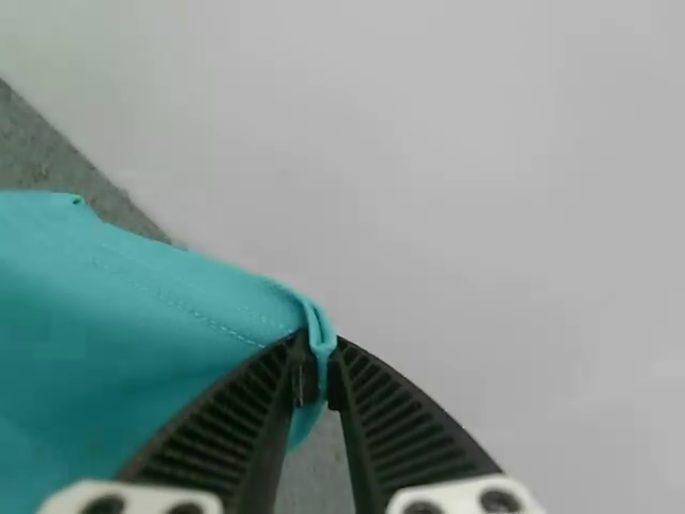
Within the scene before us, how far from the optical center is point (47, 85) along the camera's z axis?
400 mm

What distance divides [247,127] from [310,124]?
0.181ft

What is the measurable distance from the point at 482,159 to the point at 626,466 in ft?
1.315

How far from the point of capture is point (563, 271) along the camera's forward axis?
45.5 centimetres

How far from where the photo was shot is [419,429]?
0.303 ft

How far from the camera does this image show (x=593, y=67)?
364 mm

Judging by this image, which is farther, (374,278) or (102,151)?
(374,278)

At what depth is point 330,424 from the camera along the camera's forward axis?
21.06 inches

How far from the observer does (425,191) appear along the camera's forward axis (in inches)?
17.24

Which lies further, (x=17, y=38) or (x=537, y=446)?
(x=537, y=446)

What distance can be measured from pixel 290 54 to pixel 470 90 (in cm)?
14.4

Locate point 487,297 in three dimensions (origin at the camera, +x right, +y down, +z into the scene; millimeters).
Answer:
(137, 40, 490)

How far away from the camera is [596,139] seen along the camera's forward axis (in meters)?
0.392

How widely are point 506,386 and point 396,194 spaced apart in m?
0.265

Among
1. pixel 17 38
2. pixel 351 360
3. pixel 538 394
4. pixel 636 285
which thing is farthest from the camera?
pixel 538 394

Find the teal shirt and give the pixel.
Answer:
(119, 343)

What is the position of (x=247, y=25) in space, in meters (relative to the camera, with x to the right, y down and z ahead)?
(-0.080, -0.176, 0.368)

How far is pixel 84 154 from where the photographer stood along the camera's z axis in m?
0.419
